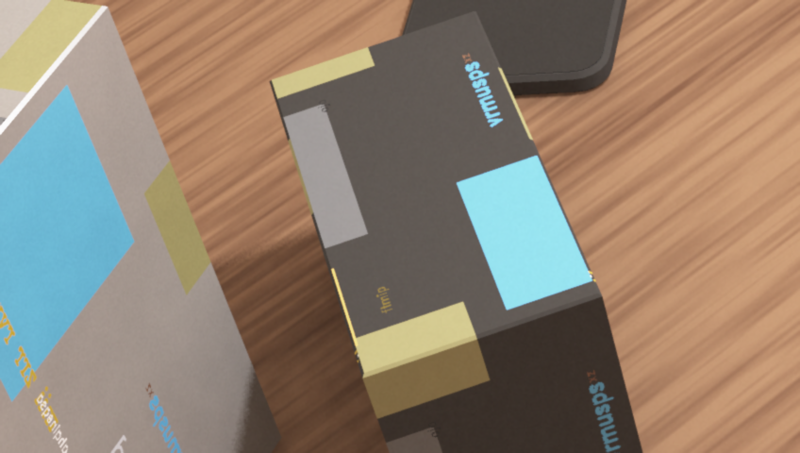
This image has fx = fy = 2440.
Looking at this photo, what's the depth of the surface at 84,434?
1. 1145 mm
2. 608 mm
2. 608 mm

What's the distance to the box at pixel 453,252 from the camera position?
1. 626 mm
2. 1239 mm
1. 626 mm

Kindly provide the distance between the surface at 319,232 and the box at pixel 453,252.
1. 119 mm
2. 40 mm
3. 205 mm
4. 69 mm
2. 40 mm

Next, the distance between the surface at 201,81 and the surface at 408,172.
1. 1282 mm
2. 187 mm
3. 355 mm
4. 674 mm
2. 187 mm

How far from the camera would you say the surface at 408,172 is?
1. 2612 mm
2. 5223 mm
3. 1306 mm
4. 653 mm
4. 653 mm

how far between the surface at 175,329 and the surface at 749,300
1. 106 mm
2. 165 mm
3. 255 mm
2. 165 mm

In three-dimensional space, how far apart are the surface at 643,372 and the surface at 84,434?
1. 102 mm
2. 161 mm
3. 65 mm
2. 161 mm

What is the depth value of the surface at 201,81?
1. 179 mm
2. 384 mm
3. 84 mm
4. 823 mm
4. 823 mm

